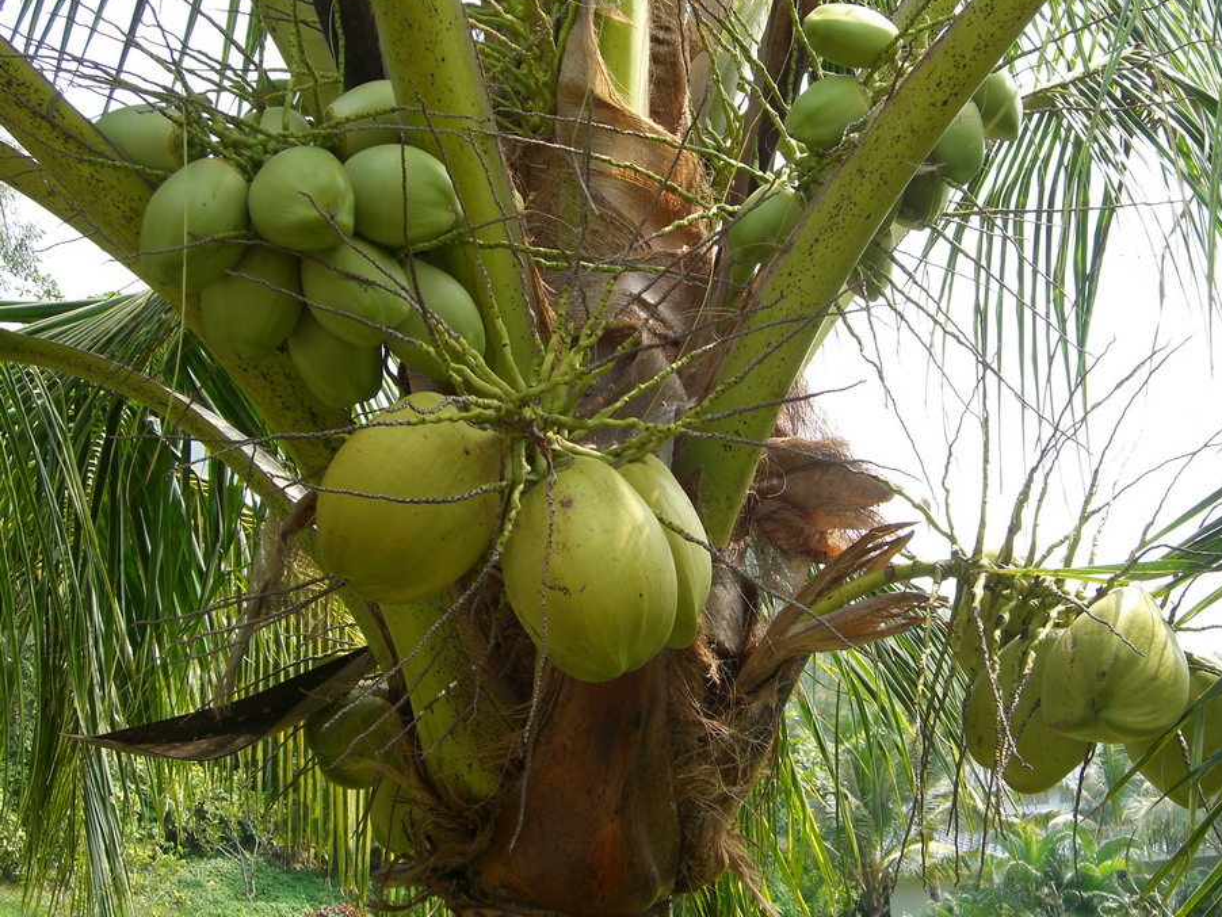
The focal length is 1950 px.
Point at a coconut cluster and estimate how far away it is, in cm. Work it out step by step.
Position in the image: (306, 240)
Opposite edges: (96, 123), (484, 337)
Apparent size = √((484 - 96)² + (337 - 123)²) = 443 px
Actual size ≈ 53.3 cm
Distance from the camera = focal length × actual size / apparent size = 1950 × 53.3 / 443 = 234.6 cm
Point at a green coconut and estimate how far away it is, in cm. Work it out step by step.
Position in the image: (590, 572)
Opposite edges: (565, 466), (615, 677)
Apparent size = √((615 - 565)² + (677 - 466)²) = 217 px
Actual size ≈ 23.7 cm
Distance from the camera = focal length × actual size / apparent size = 1950 × 23.7 / 217 = 213.0 cm
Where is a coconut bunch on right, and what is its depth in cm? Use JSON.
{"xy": [1095, 692], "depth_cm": 244.6}
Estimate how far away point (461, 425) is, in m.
2.206
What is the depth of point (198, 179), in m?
2.311
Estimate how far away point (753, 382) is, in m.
2.537
